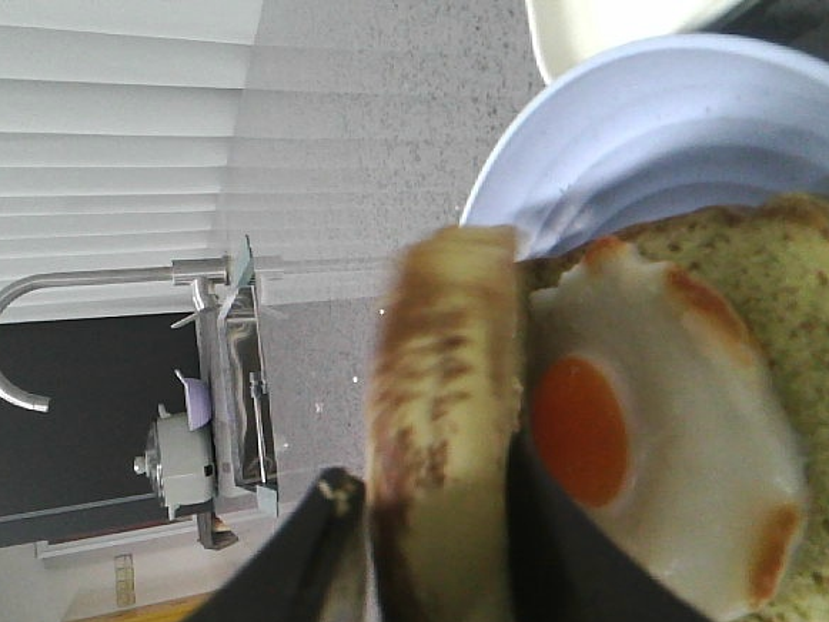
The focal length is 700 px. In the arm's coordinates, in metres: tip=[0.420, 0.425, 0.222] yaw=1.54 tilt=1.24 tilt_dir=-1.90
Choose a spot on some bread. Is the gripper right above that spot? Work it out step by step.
Bread: pixel (444, 415)
Going straight down, the gripper lands at: (723, 477)
Gap right in the picture: about 0.009 m (as if seen from straight overhead; perspective puts the point's pixel left of the landing spot)
Gap up in the picture: about 0.019 m
Picture right, in the arm's axes = (cos(yaw), sin(yaw)) = (cos(1.54), sin(1.54)) = (0.031, 1.000)
Picture up, in the arm's axes = (-sin(yaw), cos(yaw)) = (-1.000, 0.031)
Move = gap right * picture right + gap up * picture up = 0.009 * (0.031, 1.000) + 0.019 * (-1.000, 0.031) = (-0.019, 0.010) m
Goal = tip + move = (0.420, 0.425) + (-0.019, 0.010) = (0.401, 0.435) m
Length of the move = sqrt((-0.019)^2 + 0.010^2) = 0.021 m
Lined up (within 0.02 m)? 0.021 >= 0.02, so no
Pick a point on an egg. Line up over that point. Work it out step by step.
Egg: pixel (648, 427)
Going straight down, the gripper lands at: (723, 477)
Gap right in the picture: about -0.020 m
Gap up in the picture: about 0.005 m
Picture right, in the arm's axes = (cos(yaw), sin(yaw)) = (cos(1.54), sin(1.54)) = (0.031, 1.000)
Picture up, in the arm's axes = (-sin(yaw), cos(yaw)) = (-1.000, 0.031)
Move = gap right * picture right + gap up * picture up = -0.020 * (0.031, 1.000) + 0.005 * (-1.000, 0.031) = (-0.006, -0.020) m
Goal = tip + move = (0.420, 0.425) + (-0.006, -0.020) = (0.414, 0.405) m
Length of the move = sqrt((-0.006)^2 + (-0.020)^2) = 0.021 m
Lined up before moving (within 0.02 m)? 0.021 >= 0.02, so no
